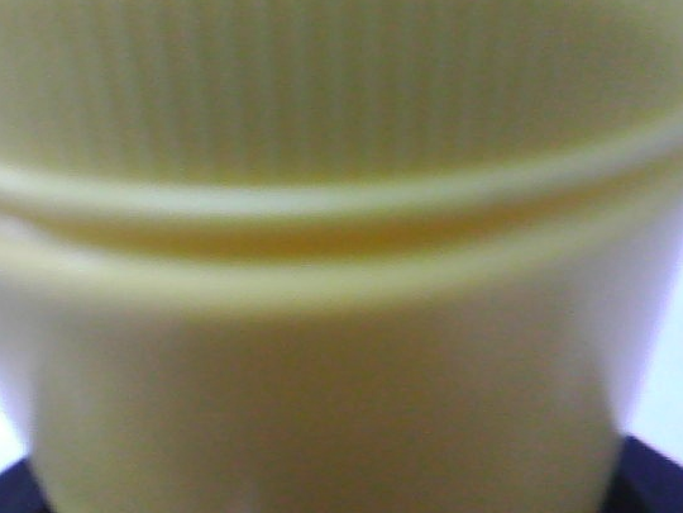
The distance from the camera to the surface at x=324, y=237 is thirty centimetres.
Measured point to point, the surface at x=324, y=237 and the surface at x=98, y=155 are twelve centimetres apart.
Comparing the surface at x=659, y=10 and the surface at x=53, y=346, the smaller distance from the camera belongs to the surface at x=53, y=346.
Going straight from the surface at x=138, y=355 to the surface at x=659, y=10 covers thirty-four centimetres.
From where the picture was taken, the surface at x=343, y=129 is about thirty-three centimetres away.
